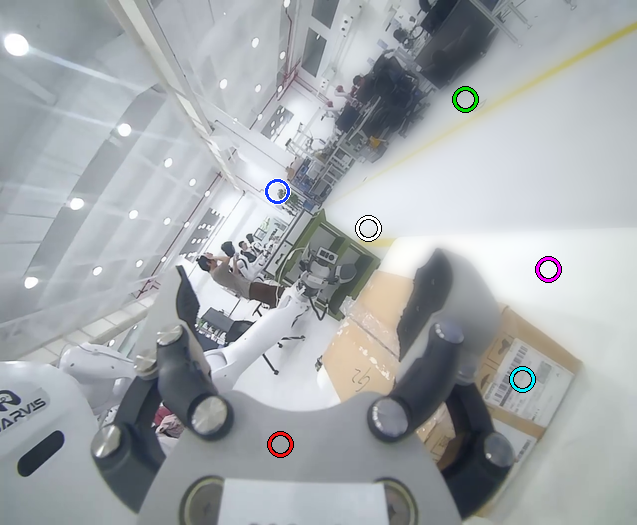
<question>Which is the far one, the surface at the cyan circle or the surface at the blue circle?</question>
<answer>The surface at the blue circle.</answer>
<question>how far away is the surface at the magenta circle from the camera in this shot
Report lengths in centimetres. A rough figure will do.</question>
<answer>35cm.</answer>
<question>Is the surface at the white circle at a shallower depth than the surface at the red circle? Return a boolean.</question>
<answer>False</answer>
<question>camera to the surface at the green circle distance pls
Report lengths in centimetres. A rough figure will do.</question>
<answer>284cm.</answer>
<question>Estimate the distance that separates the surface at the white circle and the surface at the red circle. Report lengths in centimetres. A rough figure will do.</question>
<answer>325cm.</answer>
